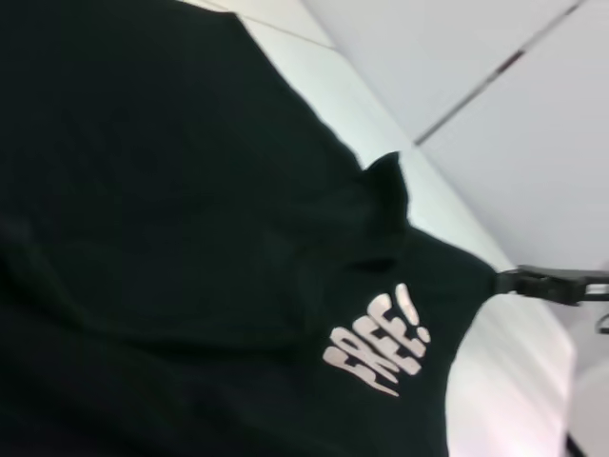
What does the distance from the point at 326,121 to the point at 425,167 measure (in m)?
0.251

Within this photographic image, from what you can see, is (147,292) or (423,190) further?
(423,190)

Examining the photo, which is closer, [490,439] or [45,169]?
[45,169]

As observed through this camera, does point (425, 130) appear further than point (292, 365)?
Yes

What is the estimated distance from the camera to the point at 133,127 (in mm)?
362

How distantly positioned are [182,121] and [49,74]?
0.096 meters

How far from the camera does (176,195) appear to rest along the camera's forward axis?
1.141 feet

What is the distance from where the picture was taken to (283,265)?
0.374m

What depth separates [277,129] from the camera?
514 millimetres

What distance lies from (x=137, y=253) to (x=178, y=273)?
2.4cm

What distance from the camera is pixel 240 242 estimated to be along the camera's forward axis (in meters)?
0.360

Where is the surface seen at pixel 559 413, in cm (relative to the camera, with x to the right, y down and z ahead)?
(25.9, 18.2, 58.2)

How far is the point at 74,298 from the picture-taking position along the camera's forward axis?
0.246 meters

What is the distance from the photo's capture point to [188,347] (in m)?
0.275

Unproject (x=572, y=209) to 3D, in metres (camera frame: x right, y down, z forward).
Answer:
(0.375, -0.029, 0.801)

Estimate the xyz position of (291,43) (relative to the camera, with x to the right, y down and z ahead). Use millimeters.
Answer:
(-8, -244, 755)

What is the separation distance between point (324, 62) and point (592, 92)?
35.4cm

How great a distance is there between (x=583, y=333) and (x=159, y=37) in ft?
2.275

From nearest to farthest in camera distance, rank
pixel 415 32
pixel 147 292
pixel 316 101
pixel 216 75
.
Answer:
pixel 147 292, pixel 216 75, pixel 316 101, pixel 415 32

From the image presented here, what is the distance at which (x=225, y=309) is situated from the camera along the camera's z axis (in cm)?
31.1

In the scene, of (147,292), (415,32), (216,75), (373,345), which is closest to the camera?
(147,292)

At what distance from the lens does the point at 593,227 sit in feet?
2.605

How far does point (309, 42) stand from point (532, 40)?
11.80 inches
